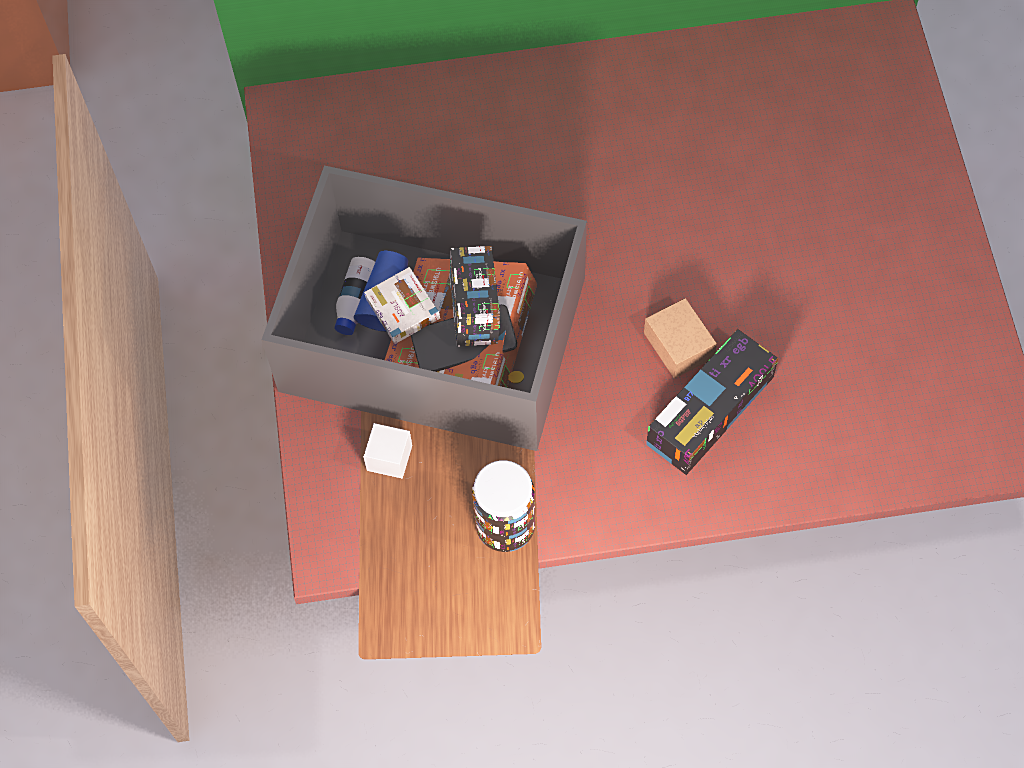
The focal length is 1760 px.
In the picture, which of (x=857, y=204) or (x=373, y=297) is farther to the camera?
(x=857, y=204)

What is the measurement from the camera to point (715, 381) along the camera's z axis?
2.553m

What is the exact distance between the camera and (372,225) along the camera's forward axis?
2.710 meters

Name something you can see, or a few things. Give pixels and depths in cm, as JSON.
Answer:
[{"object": "bottle", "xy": [352, 293], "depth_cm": 264.9}, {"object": "box", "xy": [679, 338], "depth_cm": 260.5}]

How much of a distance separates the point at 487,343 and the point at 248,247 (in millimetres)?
1050

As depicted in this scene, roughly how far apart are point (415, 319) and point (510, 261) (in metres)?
0.234

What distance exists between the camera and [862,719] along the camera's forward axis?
3.008 m

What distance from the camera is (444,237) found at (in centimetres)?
268.6

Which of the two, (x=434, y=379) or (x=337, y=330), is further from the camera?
(x=337, y=330)

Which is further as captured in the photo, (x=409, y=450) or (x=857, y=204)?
(x=857, y=204)

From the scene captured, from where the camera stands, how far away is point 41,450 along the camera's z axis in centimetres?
326.3

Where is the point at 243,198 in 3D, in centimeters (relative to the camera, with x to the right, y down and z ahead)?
(-53.3, -36.9, 349.4)

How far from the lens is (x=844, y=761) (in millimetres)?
2977

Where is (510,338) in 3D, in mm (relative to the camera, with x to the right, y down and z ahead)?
(-2, -66, 2543)

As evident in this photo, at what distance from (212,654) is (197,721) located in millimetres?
121

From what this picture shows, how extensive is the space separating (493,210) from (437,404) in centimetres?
29.9

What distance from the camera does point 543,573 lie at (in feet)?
10.288

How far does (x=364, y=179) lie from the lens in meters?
2.596
